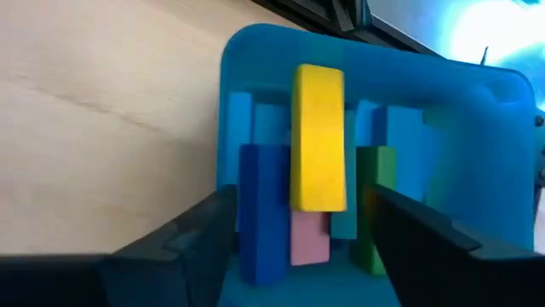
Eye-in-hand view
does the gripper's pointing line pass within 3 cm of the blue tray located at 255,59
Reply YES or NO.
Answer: NO
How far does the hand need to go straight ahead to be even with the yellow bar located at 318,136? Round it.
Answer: 3 cm
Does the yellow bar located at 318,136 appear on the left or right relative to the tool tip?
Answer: Right
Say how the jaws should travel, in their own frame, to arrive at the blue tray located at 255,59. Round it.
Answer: 2 cm left, then 5 cm up, then 4 cm forward
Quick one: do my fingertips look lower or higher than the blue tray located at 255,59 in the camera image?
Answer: Lower
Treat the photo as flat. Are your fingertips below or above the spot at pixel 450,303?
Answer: Above
